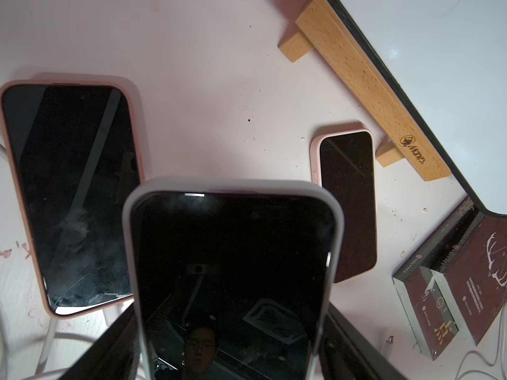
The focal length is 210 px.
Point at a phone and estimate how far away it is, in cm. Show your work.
Location: (73, 156)
Opposite edges: (62, 83), (92, 310)
Apparent size = √((92 − 62)² + (310 − 83)²) = 229 px
Real size ≈ 15.0 cm
Depth = focal length × real size ÷ apparent size = 210 × 15.0 ÷ 229 = 13.8 cm
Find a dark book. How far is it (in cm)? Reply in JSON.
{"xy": [477, 255], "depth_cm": 28.3}
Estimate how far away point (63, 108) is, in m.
0.140
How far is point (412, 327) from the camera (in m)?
0.297
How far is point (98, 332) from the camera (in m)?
0.174
